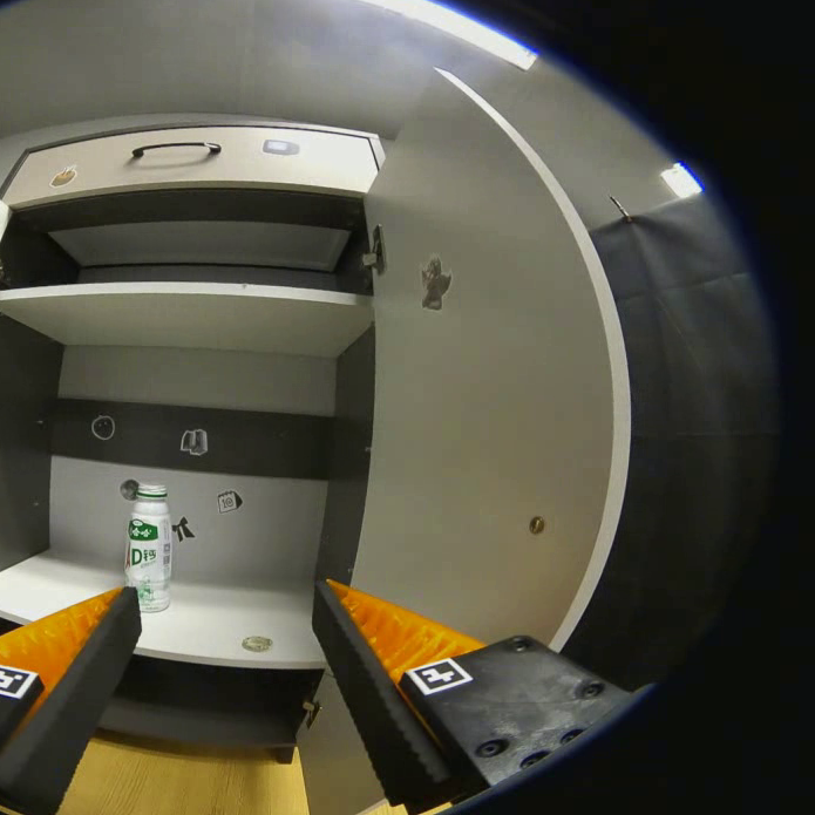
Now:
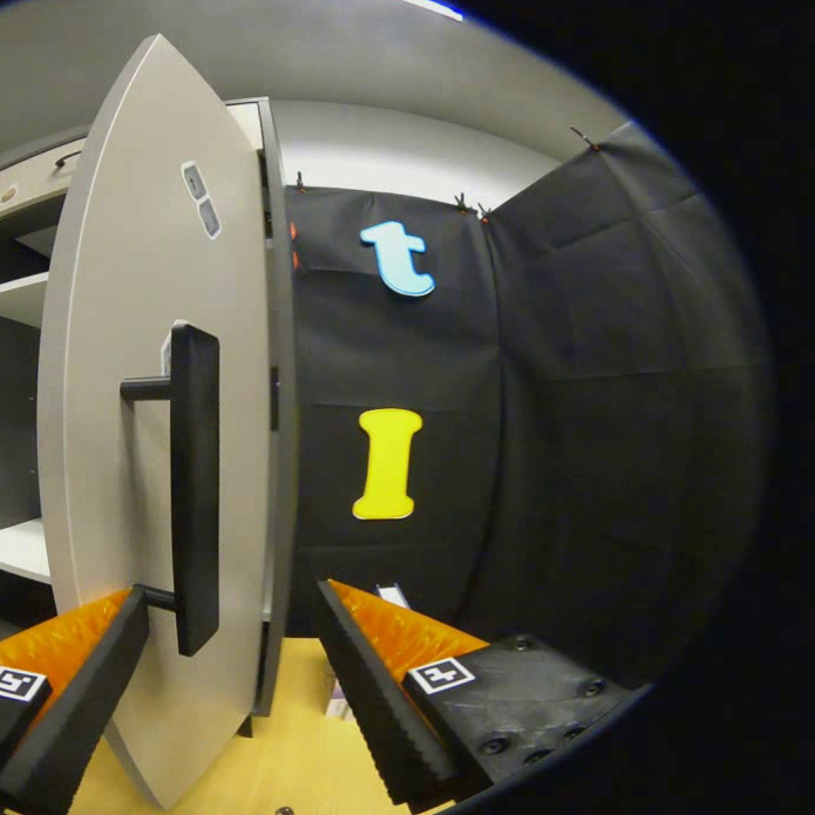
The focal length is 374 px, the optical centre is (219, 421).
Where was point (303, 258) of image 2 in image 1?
hidden
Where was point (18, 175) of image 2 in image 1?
[75, 157]
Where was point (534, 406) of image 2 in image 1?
hidden
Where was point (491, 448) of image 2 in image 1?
hidden
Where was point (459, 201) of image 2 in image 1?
hidden
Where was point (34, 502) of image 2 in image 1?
[39, 535]
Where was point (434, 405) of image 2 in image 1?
hidden
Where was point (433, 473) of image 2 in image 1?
hidden
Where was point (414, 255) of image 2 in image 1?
hidden
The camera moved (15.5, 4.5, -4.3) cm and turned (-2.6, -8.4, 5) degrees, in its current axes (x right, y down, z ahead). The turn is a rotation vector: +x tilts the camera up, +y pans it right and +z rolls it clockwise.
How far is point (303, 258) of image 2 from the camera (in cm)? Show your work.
In image 1: hidden, so can't triangulate
Depth by eye ≈ 82.7 cm
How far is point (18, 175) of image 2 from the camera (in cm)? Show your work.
In image 1: (75, 157)
Lens distortion: too large to triangulate
Depth by eye ≈ 42.8 cm
